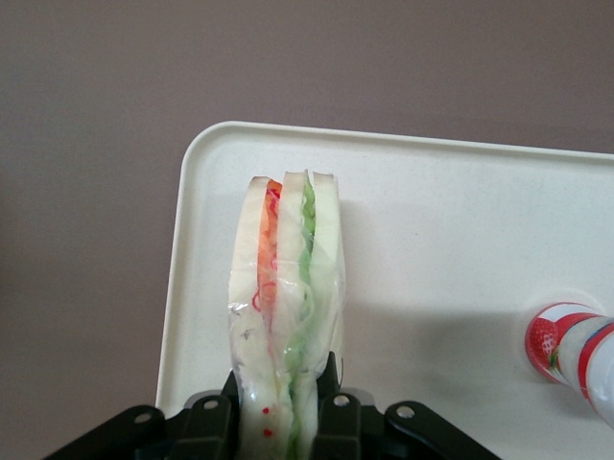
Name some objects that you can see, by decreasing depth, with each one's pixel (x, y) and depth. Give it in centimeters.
white tray: [452, 248]; 23.8 cm
red and white bottle: [571, 344]; 18.7 cm

